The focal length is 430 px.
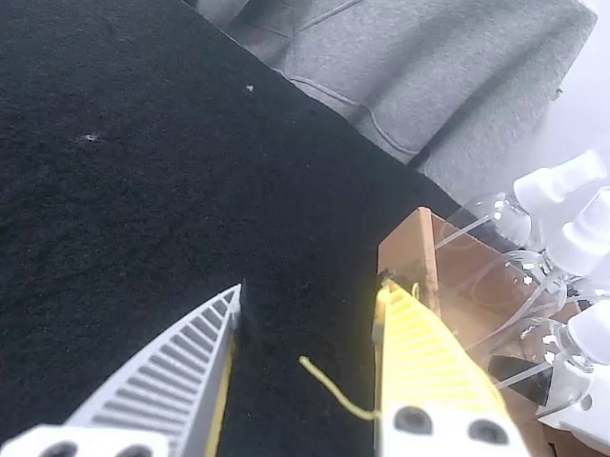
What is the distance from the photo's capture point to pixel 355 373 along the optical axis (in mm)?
252

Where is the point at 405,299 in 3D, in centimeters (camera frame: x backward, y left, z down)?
(-13.0, -3.3, 2.3)

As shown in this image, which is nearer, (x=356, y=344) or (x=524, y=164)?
(x=356, y=344)

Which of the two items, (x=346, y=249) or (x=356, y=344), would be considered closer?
(x=356, y=344)

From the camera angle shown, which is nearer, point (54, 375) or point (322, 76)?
point (54, 375)

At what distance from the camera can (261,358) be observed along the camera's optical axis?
0.227 m

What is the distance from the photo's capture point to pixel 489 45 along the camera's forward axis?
0.581 meters

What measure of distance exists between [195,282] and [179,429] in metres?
0.170

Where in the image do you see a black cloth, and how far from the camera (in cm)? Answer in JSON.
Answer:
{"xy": [115, 190], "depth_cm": 25.5}

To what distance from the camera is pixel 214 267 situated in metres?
0.255

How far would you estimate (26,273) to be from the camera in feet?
0.655

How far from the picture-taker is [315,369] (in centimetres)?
23.9

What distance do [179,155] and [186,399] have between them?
0.242 m

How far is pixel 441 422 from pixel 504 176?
24.76 inches

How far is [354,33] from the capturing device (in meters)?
0.600

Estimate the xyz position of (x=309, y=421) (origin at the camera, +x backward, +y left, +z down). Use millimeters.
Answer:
(-216, -7, 98)

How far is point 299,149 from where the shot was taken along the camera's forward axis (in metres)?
0.387

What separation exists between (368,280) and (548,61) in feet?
1.579
